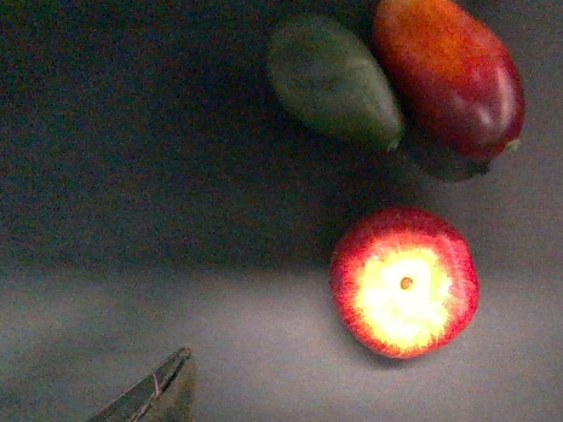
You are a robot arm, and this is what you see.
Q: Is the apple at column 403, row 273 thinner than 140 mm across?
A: Yes
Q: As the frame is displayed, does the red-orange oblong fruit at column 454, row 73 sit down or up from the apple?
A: Up
